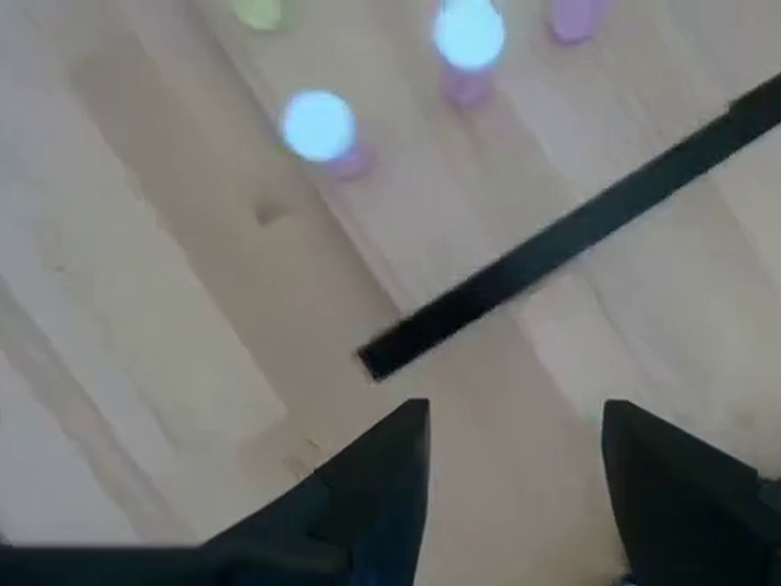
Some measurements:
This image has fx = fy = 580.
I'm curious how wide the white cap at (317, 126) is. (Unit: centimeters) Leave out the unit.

2.8

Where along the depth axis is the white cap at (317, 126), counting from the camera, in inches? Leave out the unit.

8.7

